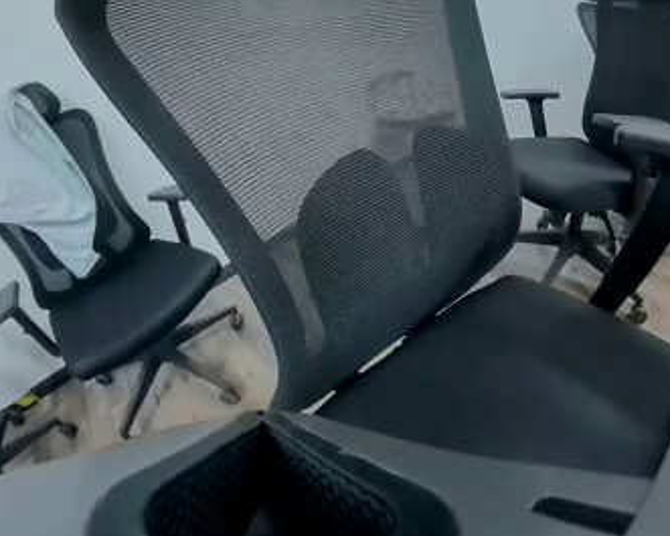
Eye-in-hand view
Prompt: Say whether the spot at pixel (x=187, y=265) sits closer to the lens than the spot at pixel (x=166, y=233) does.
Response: Yes

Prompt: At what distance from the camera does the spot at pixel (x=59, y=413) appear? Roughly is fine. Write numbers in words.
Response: Thirty-five inches

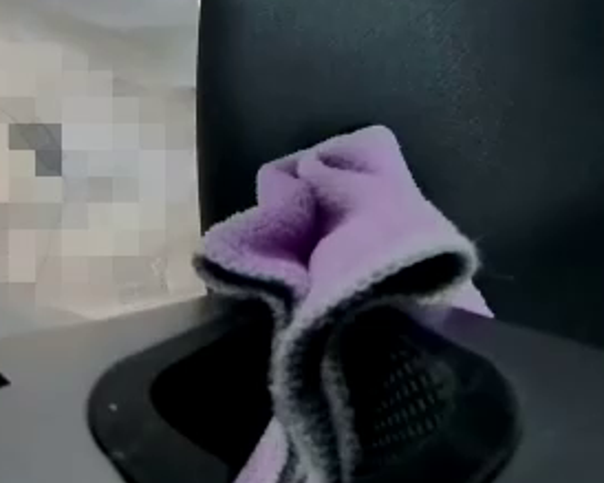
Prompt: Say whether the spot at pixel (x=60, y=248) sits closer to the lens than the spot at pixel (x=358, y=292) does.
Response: No

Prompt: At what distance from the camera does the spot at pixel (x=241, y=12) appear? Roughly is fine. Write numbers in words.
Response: Six inches

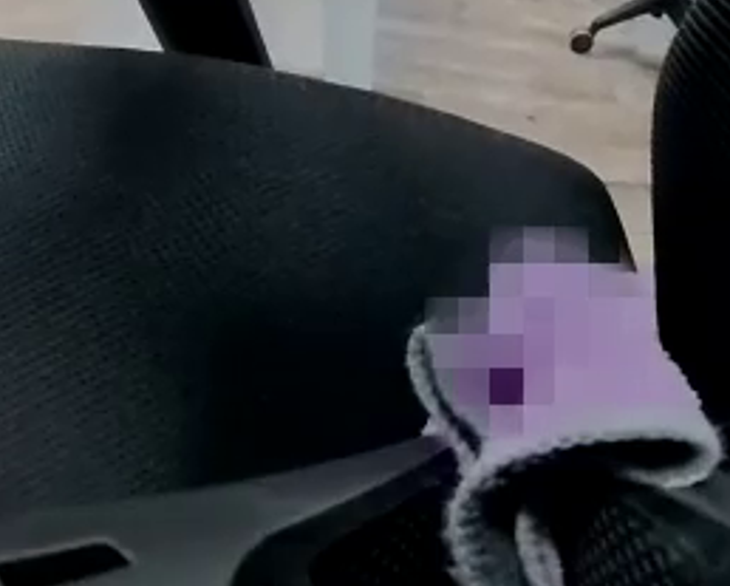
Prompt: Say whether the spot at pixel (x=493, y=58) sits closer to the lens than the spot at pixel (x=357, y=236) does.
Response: No

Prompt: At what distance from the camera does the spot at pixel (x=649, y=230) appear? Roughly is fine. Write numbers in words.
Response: Twenty-six inches

